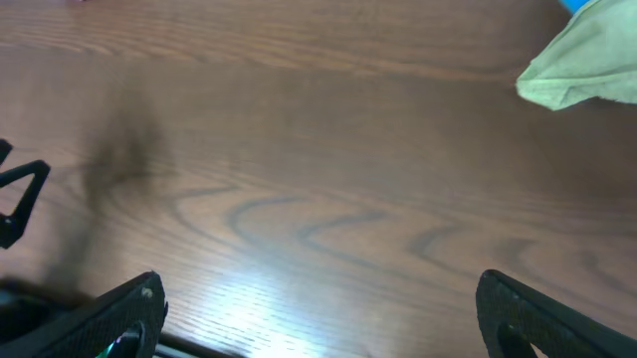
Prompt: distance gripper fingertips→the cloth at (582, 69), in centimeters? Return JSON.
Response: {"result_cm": 40}

